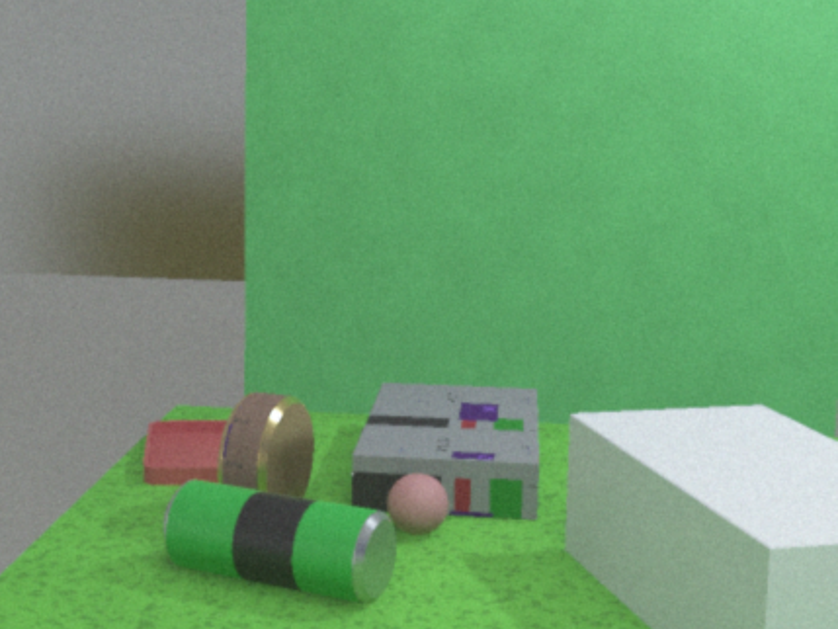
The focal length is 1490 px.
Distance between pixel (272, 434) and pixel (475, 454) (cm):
15
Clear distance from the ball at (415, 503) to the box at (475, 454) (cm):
2
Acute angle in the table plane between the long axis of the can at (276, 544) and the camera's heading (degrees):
66
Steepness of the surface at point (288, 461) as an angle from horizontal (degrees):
90
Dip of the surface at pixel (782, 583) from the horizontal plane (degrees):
90
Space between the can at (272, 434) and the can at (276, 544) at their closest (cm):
3
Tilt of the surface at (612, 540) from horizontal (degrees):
90
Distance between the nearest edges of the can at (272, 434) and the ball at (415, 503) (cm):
7
